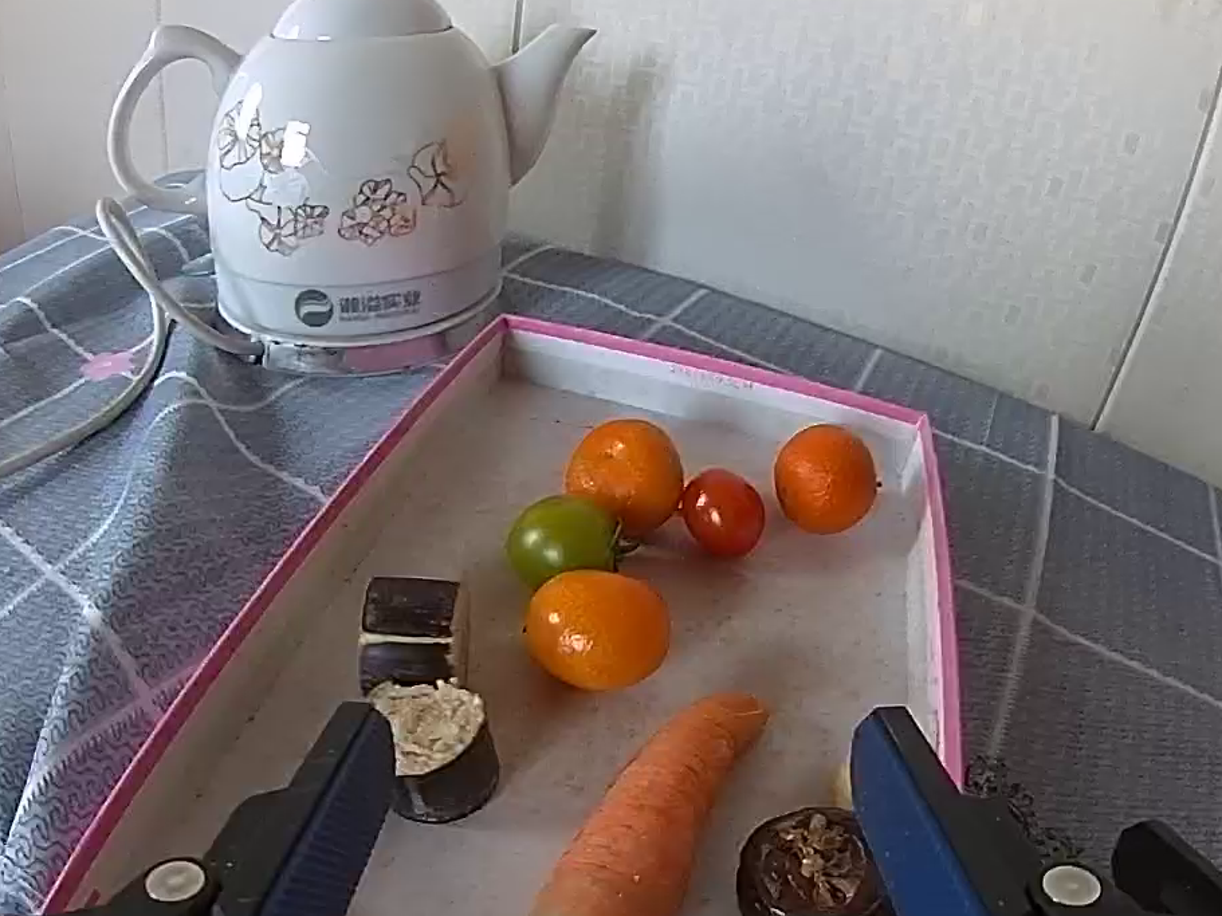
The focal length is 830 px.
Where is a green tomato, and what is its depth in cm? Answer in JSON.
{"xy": [562, 537], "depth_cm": 24.4}
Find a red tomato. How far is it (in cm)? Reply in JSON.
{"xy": [720, 511], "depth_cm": 27.2}
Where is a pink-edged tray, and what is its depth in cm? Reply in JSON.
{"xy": [935, 635], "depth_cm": 23.6}
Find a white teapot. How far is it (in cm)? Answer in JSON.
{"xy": [360, 207], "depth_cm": 31.4}
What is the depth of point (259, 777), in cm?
19.4
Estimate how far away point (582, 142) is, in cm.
47.0
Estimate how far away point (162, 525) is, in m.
0.230
